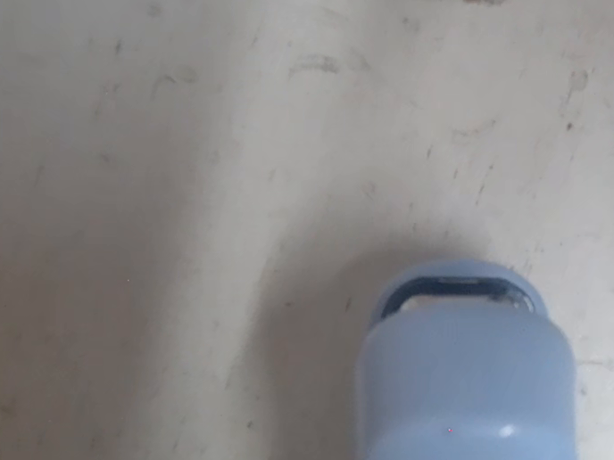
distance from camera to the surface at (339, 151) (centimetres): 11.2
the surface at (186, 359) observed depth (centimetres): 11.8
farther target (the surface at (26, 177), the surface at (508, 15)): surface at (26, 177)
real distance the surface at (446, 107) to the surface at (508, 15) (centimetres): 1.9
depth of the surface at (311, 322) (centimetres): 11.2
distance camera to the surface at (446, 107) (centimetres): 10.7
